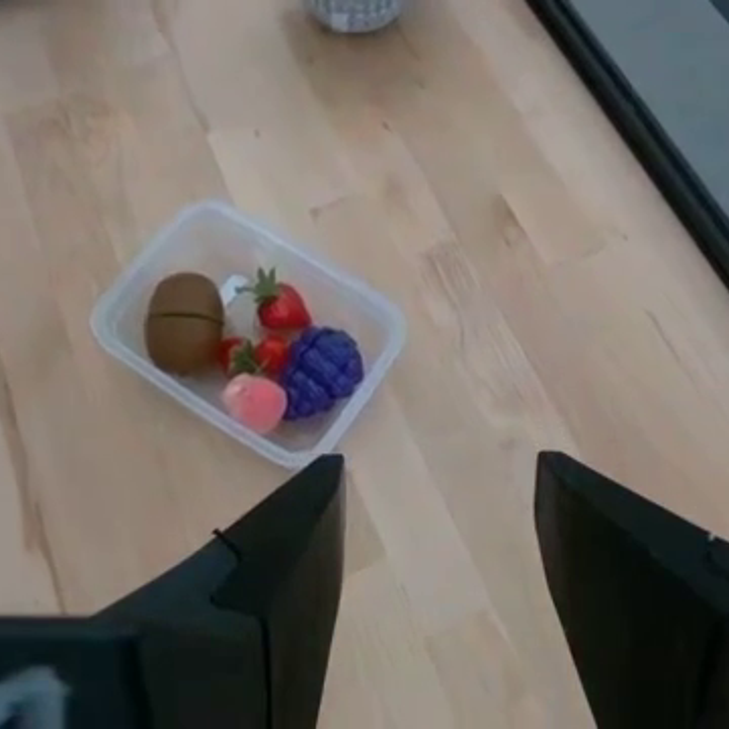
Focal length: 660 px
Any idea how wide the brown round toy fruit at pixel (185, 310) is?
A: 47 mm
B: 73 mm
A
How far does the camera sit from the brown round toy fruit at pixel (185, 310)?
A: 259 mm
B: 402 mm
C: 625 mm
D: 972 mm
B
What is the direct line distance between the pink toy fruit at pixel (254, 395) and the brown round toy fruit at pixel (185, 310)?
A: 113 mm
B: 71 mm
B
